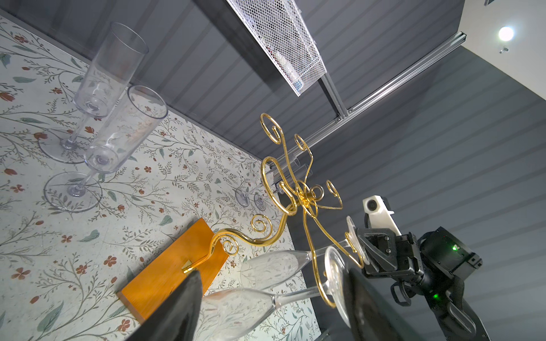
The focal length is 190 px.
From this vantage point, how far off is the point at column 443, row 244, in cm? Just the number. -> 33.4
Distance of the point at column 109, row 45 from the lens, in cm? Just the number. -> 24.5
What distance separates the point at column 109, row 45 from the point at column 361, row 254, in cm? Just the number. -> 44.3
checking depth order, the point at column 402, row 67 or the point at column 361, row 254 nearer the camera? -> point at column 361, row 254
